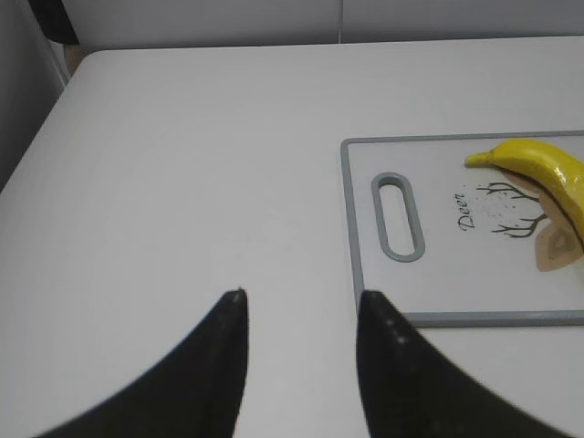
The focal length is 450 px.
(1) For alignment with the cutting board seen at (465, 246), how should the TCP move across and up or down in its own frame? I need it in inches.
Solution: It's 6.0 inches to the right and 4.2 inches down in the gripper's frame.
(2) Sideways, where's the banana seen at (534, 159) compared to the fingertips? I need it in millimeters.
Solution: Estimate: 229 millimeters to the right.
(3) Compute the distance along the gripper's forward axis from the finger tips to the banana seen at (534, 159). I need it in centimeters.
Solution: 32.7 centimeters.
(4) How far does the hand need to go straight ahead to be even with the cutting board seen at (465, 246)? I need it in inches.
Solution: Roughly 10.6 inches.
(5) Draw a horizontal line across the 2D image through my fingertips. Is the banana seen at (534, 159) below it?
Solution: No.
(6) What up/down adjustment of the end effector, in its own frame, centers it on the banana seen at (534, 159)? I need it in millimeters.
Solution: In the end effector's frame, the vertical correction needed to align with the banana seen at (534, 159) is 39 millimeters down.
